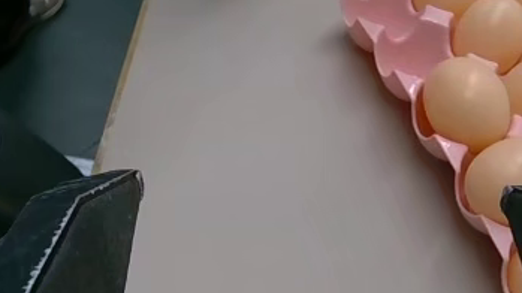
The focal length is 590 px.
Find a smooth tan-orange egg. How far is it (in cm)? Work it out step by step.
Pixel: (465, 97)
Opposite edges: (424, 105), (509, 105)
Span in the image = 509 - 424 = 85 px
True span ~ 4.1 cm
Distance from the camera = focal length * true span / span in the image = 590 * 4.1 / 85 = 28.5 cm
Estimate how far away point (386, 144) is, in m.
0.320
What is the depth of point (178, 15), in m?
0.354
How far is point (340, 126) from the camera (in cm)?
32.2
